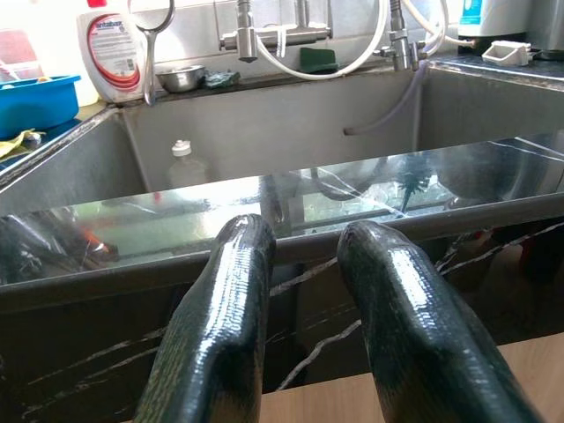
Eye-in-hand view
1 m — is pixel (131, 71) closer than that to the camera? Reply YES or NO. YES
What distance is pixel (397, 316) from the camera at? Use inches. About 2.5 in.
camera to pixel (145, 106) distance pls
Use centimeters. Depth: 57.9 cm.
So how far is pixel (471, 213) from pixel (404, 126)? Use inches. I get 20.9 in.
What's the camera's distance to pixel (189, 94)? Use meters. About 0.582 m.
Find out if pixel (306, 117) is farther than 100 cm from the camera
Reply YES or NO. NO
